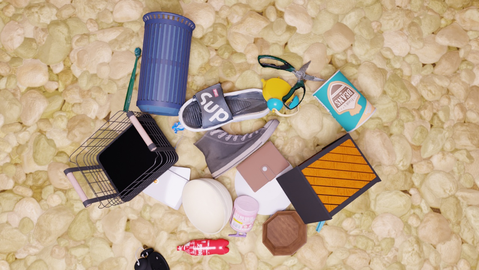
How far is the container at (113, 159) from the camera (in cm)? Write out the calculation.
Edge pixels: (78, 195), (159, 128)
True span across the view ≈ 26.7 cm
Span in the image = √((159 - 78)² + (195 - 128)²) = 105 px
Focal length ≈ 340 px
Depth = focal length × true span / span in the image = 340 × 26.7 / 105 = 86.5 cm
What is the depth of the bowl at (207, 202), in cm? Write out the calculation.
Edge pixels: (208, 178), (208, 234)
True span across the view ≈ 14.9 cm
Span in the image = 234 - 178 = 56 px
Depth = focal length × true span / span in the image = 340 × 14.9 / 56 = 90.5 cm
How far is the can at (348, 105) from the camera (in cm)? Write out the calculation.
Edge pixels: (325, 81), (363, 123)
True span across the view ≈ 15.4 cm
Span in the image = √((363 - 325)² + (123 - 81)²) = 57 px
Depth = focal length × true span / span in the image = 340 × 15.4 / 57 = 91.9 cm
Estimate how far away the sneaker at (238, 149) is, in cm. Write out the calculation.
Edge pixels: (207, 165), (279, 121)
True span across the view ≈ 23.0 cm
Span in the image = √((279 - 207)² + (165 - 121)²) = 84 px
Depth = focal length × true span / span in the image = 340 × 23.0 / 84 = 93.1 cm
